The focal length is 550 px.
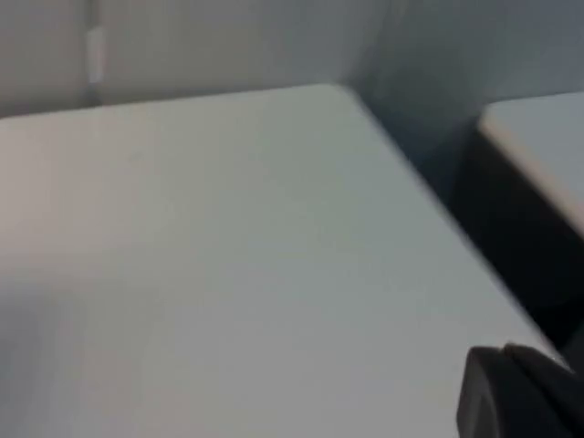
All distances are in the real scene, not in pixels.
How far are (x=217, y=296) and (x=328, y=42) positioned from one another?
1.506 ft

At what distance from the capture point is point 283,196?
650mm

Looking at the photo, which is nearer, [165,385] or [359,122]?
[165,385]

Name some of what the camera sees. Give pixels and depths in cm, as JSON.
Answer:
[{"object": "grey wall", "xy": [227, 46], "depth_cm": 77.0}]

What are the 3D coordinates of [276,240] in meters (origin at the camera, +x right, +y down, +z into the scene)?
(-0.015, 0.006, 0.594)

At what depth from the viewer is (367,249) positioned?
23.43 inches

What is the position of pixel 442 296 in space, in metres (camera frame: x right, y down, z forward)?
(0.150, 0.061, 0.554)

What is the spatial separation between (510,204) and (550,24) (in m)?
0.30

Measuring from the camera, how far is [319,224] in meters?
0.62

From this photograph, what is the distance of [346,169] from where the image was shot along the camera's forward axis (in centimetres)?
70.0

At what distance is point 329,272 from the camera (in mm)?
566

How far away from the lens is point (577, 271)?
0.88 metres

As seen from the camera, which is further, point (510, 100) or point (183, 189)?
point (510, 100)

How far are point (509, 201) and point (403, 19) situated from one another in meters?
0.37

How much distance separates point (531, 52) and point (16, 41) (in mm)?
785

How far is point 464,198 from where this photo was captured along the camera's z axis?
109.3cm

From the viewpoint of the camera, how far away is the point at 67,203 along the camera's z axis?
0.61m

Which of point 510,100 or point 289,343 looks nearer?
point 289,343
